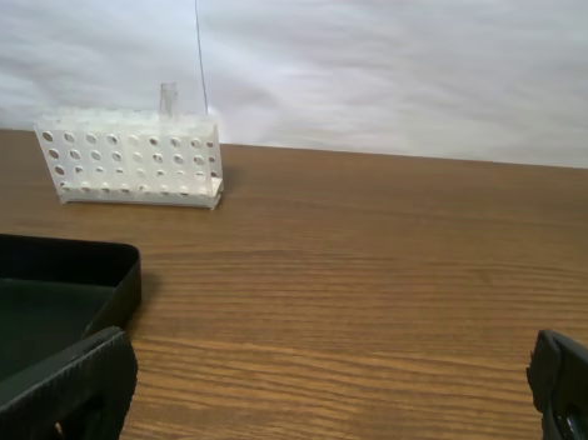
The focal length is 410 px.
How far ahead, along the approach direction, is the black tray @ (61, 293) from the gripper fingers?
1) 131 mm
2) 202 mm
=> 2) 202 mm
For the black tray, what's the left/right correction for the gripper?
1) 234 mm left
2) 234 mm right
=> 1) 234 mm left
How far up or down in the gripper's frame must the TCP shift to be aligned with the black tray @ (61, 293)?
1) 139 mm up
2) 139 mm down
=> 2) 139 mm down
